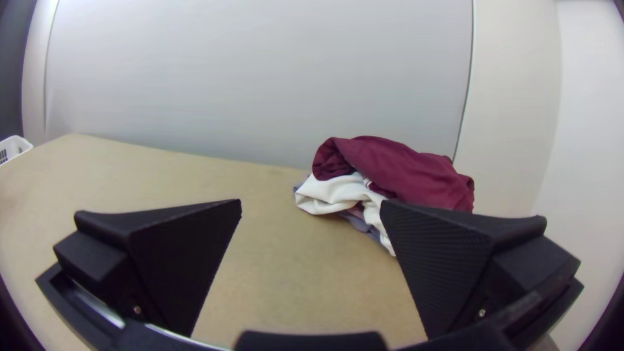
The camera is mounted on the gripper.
closest between the spot at (344,48) and the spot at (417,221):
The spot at (417,221).
estimated depth of the spot at (473,8):
54.1 cm.
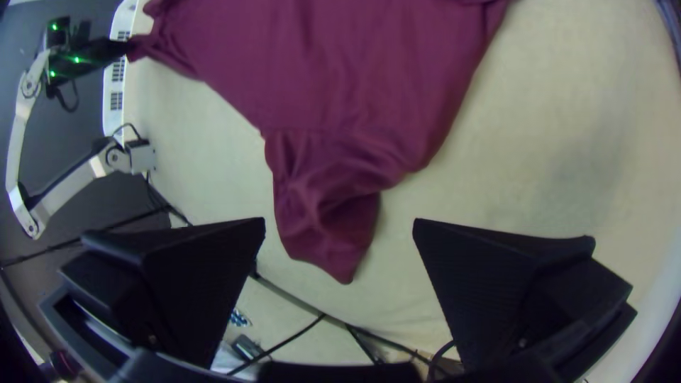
closest between the spot at (219,32) and the spot at (346,32):
The spot at (346,32).
estimated depth of the spot at (467,103):
16.7 cm.
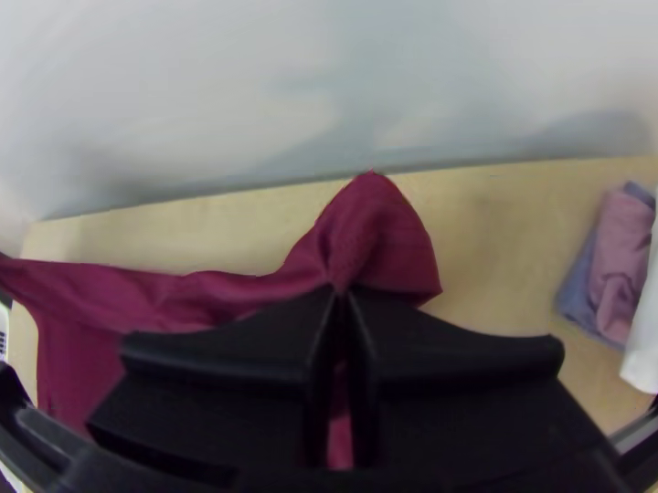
closest between the spot at (390,94) and the spot at (140,215):
The spot at (390,94).
estimated depth of the spot at (434,124):
29.6 cm.
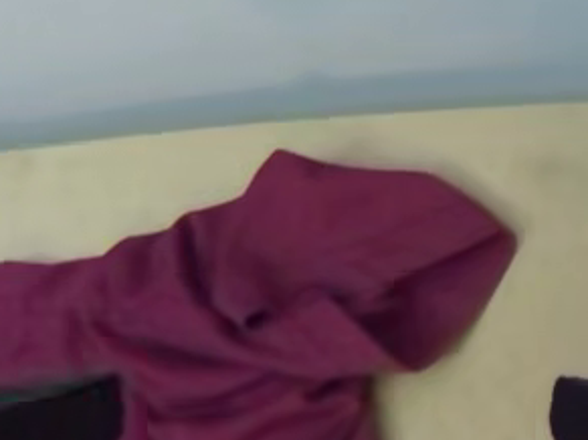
closest between the spot at (211,204) and the spot at (574,309):
The spot at (574,309).
estimated depth of the spot at (374,85):
39.9 cm.
